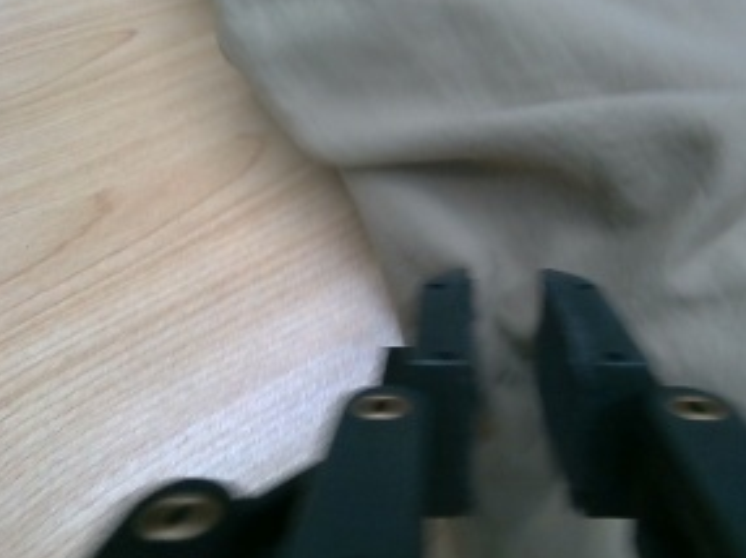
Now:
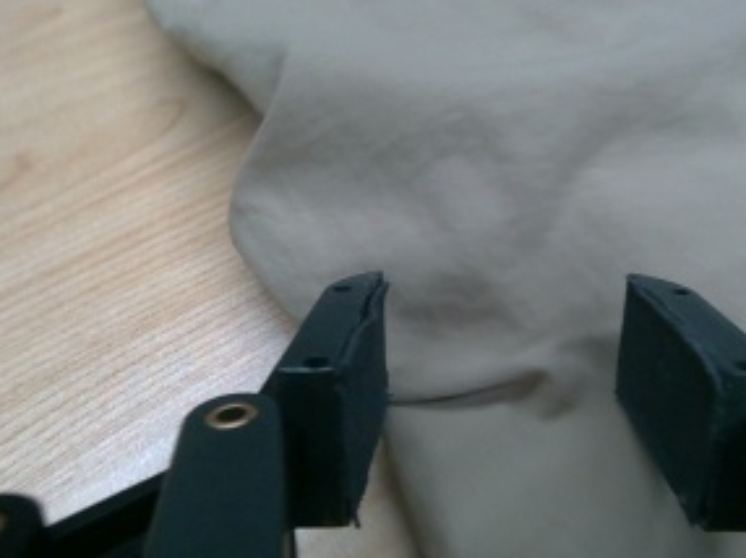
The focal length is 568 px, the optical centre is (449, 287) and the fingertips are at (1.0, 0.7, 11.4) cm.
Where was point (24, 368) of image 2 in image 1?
[114, 437]
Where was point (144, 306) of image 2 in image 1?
[236, 370]
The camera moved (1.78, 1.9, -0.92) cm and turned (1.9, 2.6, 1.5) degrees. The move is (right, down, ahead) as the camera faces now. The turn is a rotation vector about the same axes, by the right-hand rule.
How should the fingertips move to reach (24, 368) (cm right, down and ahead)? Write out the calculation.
In image 1: (114, 437)
Lens distortion: small
Without the rotation = (114, 437) rotated by (-1.9, -2.6, -1.5) degrees = (79, 471)
Parallax in y = 471 − 368 = 103 px
Pixels from centre = 471 − 287 = 184 px
Depth = (focal length × move down − pixels from centre × move ahead) ÷ parallax = (568 × 1.9 − 184 × (-0.92)) ÷ 103 = (1079.2 − (-169.28)) ÷ 103 = 1248.48 ÷ 103 = 12.1 cm
Right of the camera = (x − centre x) × depth ÷ focal length = (24 − 449) × 12.1 ÷ 568 = -9.1 cm
Down from the camera = (y − centre y) × depth ÷ focal length = (368 − 287) × 12.1 ÷ 568 = 1.7 cm
From the fingertips = (right, down, depth) − fingertips = (-9.1, 1.7, 12.1) − (1.0, 0.7, 11.4) = (-10.1, 1.0, 0.7) cm
Between the fingers? no
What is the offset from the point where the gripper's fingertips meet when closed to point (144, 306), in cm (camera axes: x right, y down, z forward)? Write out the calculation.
In image 1: (236, 370)
Lens distortion: small
Without the rotation = (236, 370) rotated by (-1.9, -2.6, -1.5) degrees = (207, 397)
Parallax in y = 397 − 306 = 91 px
Pixels from centre = 397 − 287 = 110 px
Depth = (focal length × move down − pixels from centre × move ahead) ÷ parallax = (568 × 1.9 − 110 × (-0.92)) ÷ 91 = (1079.2 − (-101.2)) ÷ 91 = 1180.4 ÷ 91 = 13.0 cm
Right of the camera = (x − centre x) × depth ÷ focal length = (144 − 449) × 13.0 ÷ 568 = -7.0 cm
Down from the camera = (y − centre y) × depth ÷ focal length = (306 − 287) × 13.0 ÷ 568 = 0.4 cm
From the fingertips = (right, down, depth) − fingertips = (-7.0, 0.4, 13.0) − (1.0, 0.7, 11.4) = (-8.0, -0.3, 1.6) cm
Between the fingers? no
